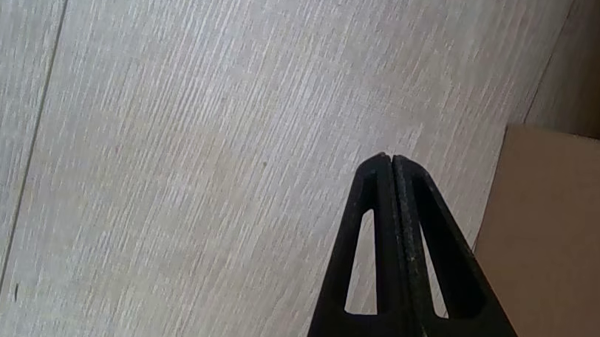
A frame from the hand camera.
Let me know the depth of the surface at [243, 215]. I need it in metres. Approximately 0.226 metres.
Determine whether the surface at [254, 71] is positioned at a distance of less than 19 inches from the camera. yep
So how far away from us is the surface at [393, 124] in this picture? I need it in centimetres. Close to 22.7 centimetres.
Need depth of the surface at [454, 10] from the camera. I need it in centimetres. Estimated at 22.1 centimetres.
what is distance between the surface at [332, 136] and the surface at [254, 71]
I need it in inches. I get 1.8 inches.
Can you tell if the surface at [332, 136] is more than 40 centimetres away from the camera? nope
